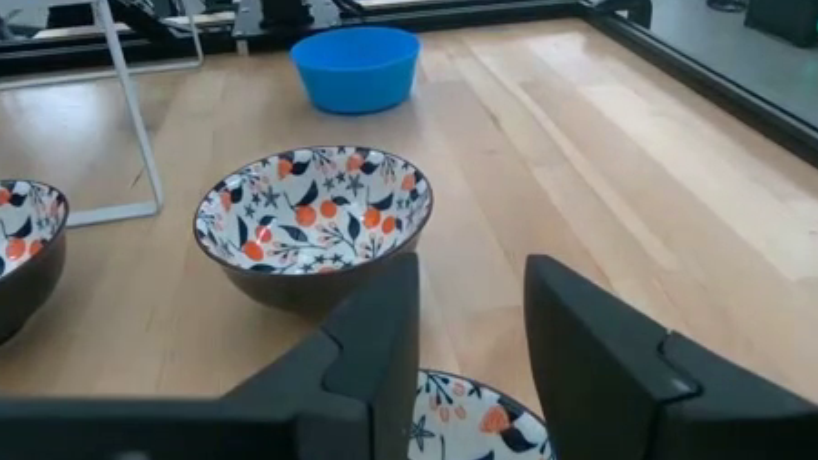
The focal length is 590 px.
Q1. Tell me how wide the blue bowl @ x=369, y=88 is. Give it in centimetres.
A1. 10.5cm

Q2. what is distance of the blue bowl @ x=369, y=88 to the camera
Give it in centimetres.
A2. 53.7cm

